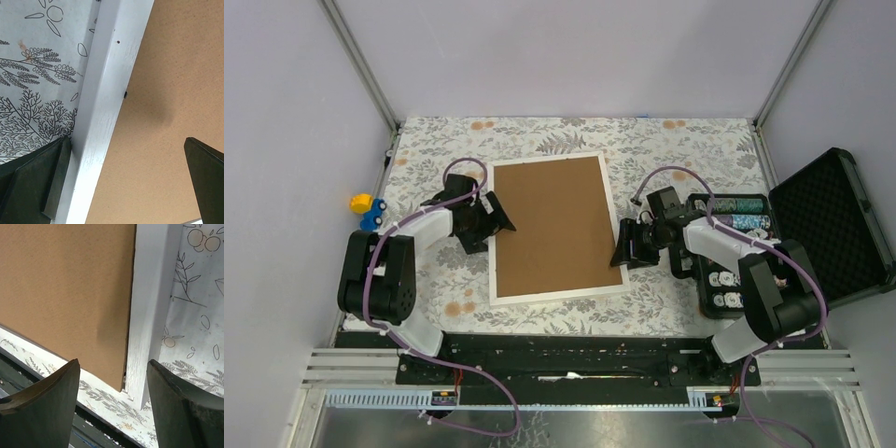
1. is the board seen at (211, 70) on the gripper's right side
Yes.
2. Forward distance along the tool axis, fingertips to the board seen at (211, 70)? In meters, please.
0.055
